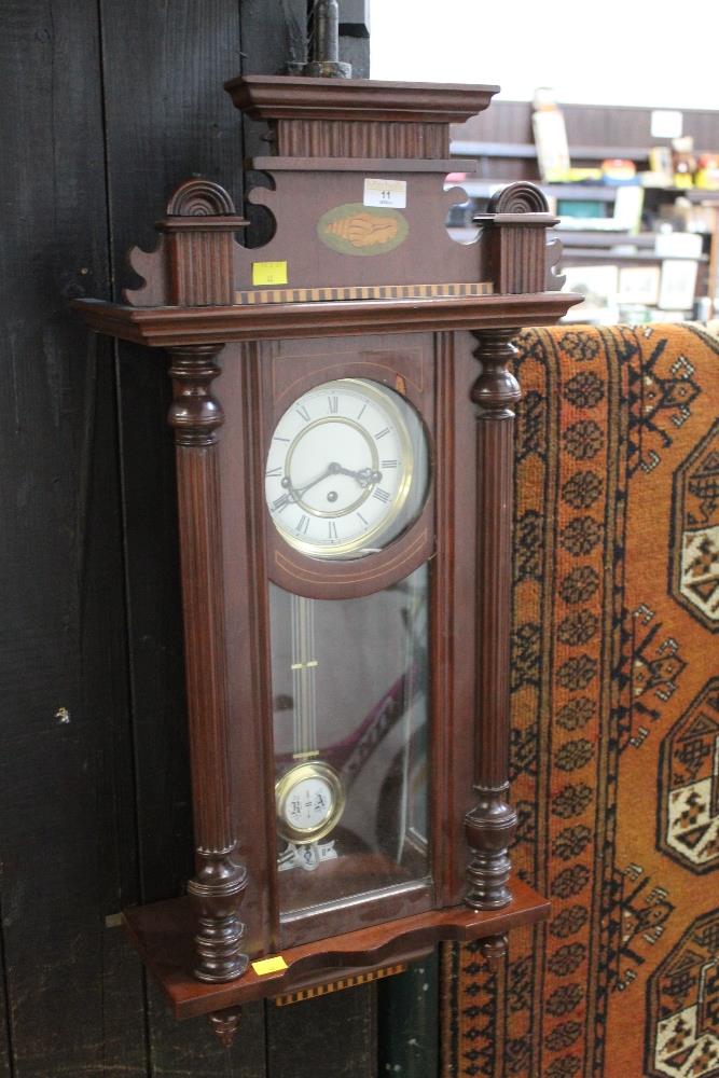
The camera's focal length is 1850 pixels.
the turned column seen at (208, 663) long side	0.59 metres
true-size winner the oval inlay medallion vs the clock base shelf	The clock base shelf
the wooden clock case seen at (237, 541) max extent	0.86 metres
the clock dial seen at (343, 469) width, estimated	0.18 metres
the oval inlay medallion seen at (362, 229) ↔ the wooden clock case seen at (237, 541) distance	0.31 metres
